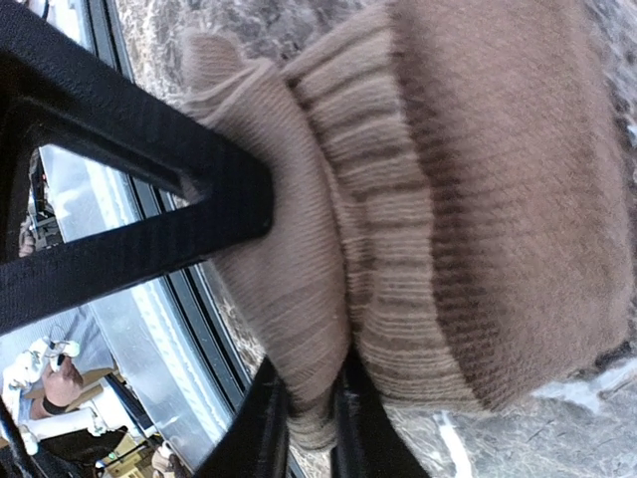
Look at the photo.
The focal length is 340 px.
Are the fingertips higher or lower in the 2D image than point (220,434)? Higher.
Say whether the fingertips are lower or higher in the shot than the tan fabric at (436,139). Lower.
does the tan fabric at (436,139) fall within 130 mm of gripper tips Yes.
